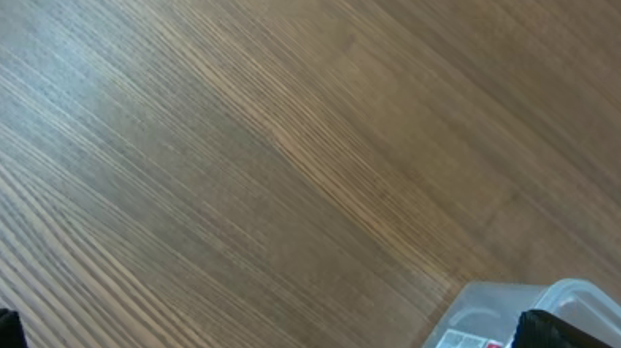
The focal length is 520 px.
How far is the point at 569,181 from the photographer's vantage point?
1.330 ft

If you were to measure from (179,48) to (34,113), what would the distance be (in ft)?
0.330

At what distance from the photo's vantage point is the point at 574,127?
0.412 m

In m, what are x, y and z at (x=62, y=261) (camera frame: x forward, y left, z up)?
(0.303, 0.151, -0.053)

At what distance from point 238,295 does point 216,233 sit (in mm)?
42

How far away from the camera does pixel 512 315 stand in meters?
0.293

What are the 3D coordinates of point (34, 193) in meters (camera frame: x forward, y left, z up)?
(0.302, 0.169, -0.012)

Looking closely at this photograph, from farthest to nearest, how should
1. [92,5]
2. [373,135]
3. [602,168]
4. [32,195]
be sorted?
[602,168], [373,135], [92,5], [32,195]

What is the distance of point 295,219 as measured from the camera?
0.345m

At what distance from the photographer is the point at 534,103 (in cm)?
40.5

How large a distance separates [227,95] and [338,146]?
0.274 ft

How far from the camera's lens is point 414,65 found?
0.381 metres

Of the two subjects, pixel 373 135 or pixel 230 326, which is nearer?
pixel 230 326

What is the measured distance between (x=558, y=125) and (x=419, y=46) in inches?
5.00

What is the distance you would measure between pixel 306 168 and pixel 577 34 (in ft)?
0.831

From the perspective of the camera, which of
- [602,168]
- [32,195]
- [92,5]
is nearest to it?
[32,195]

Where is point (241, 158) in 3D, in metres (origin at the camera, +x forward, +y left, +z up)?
(0.339, 0.046, 0.010)

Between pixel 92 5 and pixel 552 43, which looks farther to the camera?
pixel 552 43

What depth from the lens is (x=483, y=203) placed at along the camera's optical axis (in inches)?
15.11

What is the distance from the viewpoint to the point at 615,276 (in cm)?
40.8

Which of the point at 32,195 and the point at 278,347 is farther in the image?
the point at 278,347

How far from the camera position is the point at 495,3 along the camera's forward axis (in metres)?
0.405

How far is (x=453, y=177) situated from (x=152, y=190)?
0.693 ft
